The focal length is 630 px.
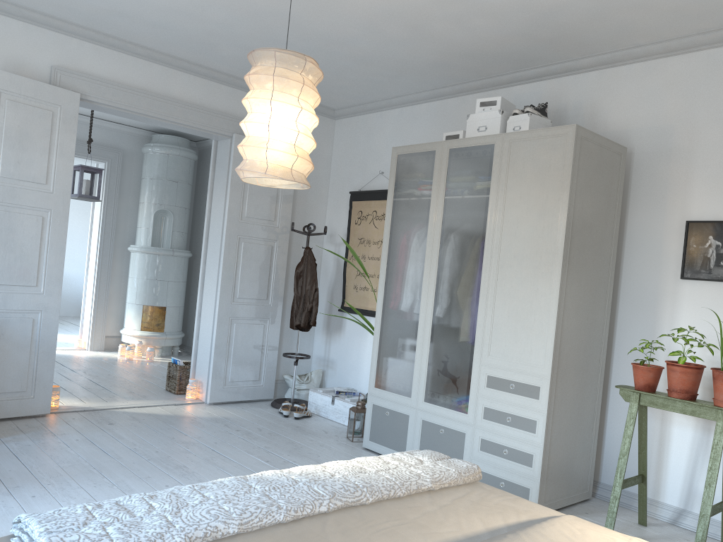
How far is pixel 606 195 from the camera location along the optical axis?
371cm

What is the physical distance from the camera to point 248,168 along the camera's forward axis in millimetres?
2565

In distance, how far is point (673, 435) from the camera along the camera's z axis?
12.0 feet

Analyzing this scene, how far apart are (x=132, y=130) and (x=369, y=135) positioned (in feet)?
11.8

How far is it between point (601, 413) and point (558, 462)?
2.01ft

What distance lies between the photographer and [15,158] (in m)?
4.22

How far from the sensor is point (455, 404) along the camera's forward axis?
19.3 feet

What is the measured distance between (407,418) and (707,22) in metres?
2.94

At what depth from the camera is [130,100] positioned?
189 inches

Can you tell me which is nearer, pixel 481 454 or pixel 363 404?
pixel 481 454

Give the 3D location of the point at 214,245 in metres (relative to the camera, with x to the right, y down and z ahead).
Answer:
(-1.30, -0.33, 5.52)

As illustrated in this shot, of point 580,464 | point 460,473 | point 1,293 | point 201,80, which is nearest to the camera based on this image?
point 460,473

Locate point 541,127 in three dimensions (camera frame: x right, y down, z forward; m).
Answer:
(1.12, -0.97, 3.90)

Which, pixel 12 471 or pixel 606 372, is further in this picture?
pixel 606 372

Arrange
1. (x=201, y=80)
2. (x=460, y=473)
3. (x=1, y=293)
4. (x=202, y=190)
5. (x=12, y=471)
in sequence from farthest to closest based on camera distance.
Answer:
(x=202, y=190) → (x=201, y=80) → (x=1, y=293) → (x=12, y=471) → (x=460, y=473)

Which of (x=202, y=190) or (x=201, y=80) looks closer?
(x=201, y=80)

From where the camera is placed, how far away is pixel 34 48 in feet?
14.3

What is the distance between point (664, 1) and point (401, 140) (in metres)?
2.54

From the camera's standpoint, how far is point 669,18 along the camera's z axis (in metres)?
3.46

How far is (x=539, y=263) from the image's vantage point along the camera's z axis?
3.54 metres

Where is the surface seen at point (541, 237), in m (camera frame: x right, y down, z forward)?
(1.02, -0.25, 3.54)

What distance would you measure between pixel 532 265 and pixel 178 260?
5292mm

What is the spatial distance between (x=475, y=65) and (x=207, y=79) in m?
2.24
